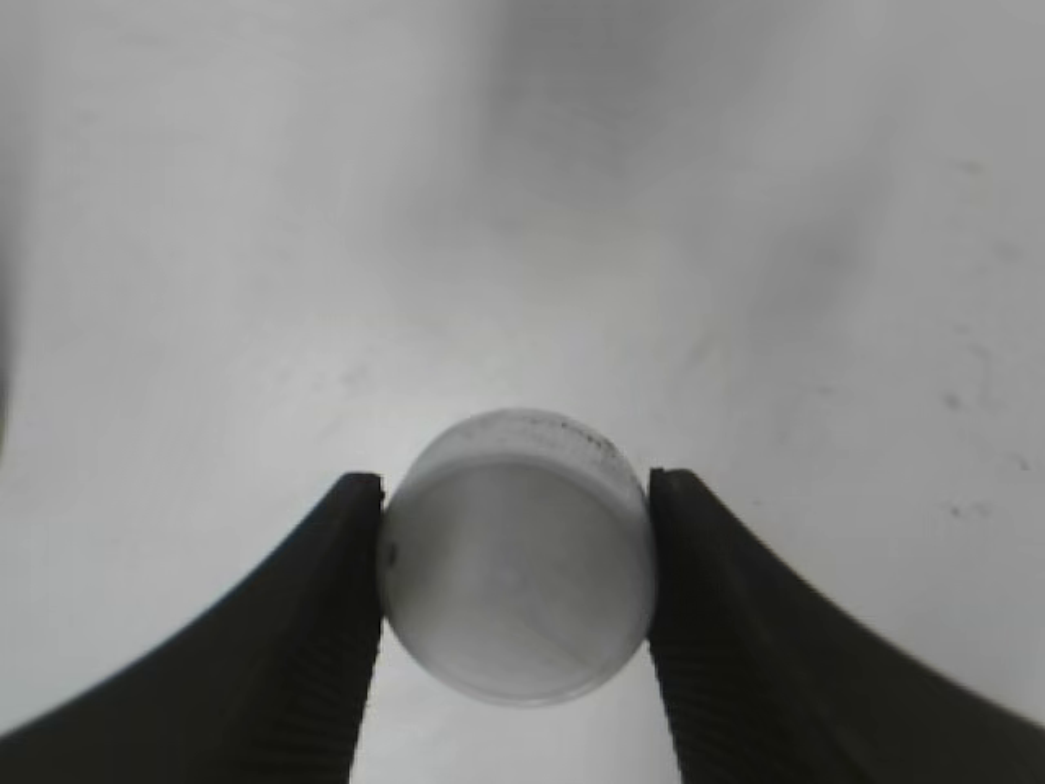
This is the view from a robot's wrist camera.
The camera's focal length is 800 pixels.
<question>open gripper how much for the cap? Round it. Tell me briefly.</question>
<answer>The cap: about 4 cm.</answer>
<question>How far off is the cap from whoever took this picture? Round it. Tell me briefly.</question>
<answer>11 cm from the camera.</answer>
